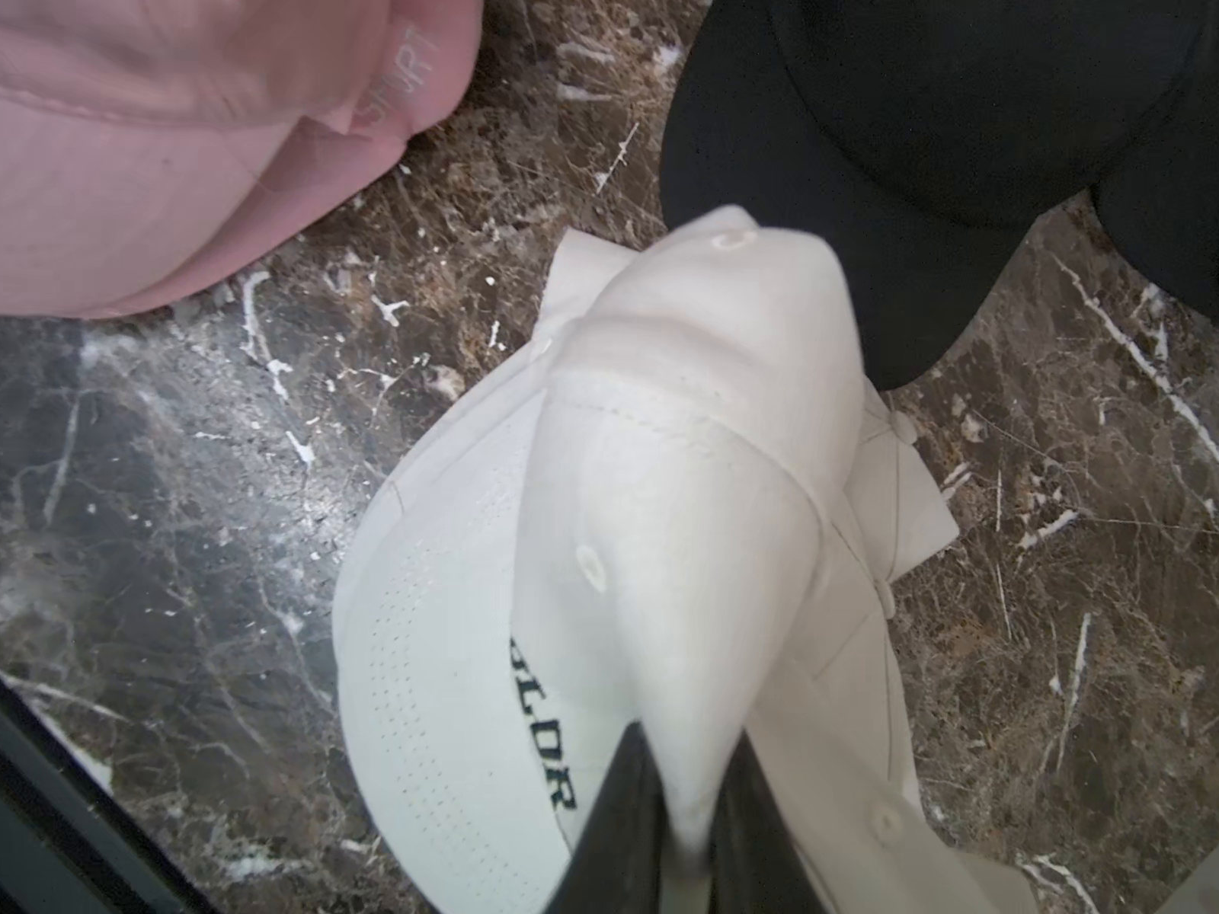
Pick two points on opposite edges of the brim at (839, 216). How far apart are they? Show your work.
Actual size ≈ 17.1 cm
Edges: (679, 82), (967, 324)
Size in pixels = √((967 − 679)² + (324 − 82)²) = 376 px
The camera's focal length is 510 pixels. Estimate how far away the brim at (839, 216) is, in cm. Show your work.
Distance from the camera = focal length × actual size / size in pixels = 510 × 17.1 / 376 = 23.2 cm
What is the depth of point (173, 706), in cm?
20.1
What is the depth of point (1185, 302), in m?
0.29
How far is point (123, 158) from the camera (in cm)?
14.2
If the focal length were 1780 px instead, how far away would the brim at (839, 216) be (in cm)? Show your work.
Distance from the camera = focal length × actual size / size in pixels = 1780 × 17.1 / 376 = 81.0 cm
